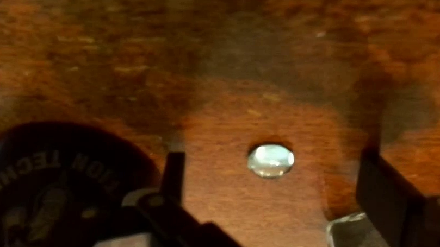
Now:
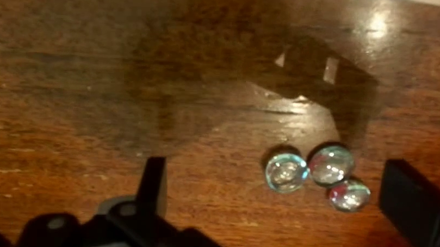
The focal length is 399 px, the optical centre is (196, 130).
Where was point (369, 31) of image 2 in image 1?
out of view
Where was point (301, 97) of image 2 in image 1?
out of view
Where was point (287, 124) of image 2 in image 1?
out of view
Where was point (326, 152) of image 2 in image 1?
out of view
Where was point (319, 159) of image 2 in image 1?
out of view
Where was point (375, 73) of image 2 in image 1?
out of view
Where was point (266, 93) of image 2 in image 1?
out of view
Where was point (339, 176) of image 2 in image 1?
out of view
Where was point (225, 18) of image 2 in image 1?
out of view
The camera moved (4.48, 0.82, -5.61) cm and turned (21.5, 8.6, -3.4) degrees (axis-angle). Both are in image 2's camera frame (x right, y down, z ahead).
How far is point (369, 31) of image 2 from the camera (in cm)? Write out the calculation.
Match in image 1: out of view, so can't triangulate
Estimated depth ≈ 15.4 cm
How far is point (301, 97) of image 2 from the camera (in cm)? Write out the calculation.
Match in image 1: out of view, so can't triangulate
Estimated depth ≈ 16.7 cm
